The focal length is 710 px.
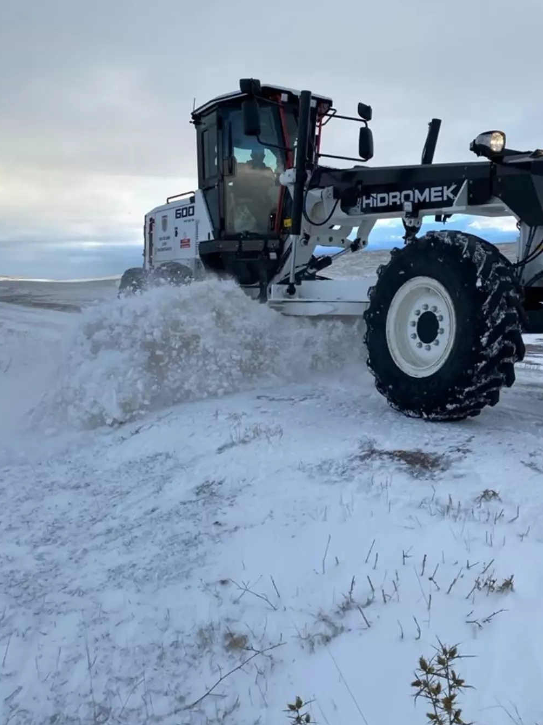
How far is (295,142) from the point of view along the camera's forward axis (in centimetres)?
752

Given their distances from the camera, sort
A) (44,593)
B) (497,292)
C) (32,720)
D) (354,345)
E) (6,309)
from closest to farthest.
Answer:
(32,720), (44,593), (497,292), (354,345), (6,309)

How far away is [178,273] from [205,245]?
0.78m

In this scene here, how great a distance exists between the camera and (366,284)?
6.73 meters

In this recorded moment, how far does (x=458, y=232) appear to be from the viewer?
4889mm

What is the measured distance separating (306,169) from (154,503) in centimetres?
425

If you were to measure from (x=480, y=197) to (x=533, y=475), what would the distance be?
2.37 m

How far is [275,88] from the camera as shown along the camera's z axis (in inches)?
328

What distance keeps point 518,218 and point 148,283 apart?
19.1 ft

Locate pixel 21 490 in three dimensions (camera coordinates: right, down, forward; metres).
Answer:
(-1.73, 0.88, 4.93)

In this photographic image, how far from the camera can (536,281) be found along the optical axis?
512 centimetres

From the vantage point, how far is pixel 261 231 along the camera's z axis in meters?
8.60

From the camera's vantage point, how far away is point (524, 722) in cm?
224

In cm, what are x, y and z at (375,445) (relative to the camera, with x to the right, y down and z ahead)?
(65, 52, 445)

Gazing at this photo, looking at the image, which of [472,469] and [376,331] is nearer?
[472,469]

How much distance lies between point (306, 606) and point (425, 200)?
395 cm

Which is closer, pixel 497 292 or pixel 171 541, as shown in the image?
pixel 171 541

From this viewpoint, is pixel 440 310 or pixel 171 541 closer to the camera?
pixel 171 541

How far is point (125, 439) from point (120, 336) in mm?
1255

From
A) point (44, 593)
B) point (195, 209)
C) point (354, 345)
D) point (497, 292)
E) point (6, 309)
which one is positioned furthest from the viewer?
point (6, 309)

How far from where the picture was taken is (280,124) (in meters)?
8.47

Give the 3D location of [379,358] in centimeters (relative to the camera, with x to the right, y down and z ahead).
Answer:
(81, -3, 530)

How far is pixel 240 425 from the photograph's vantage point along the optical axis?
518cm
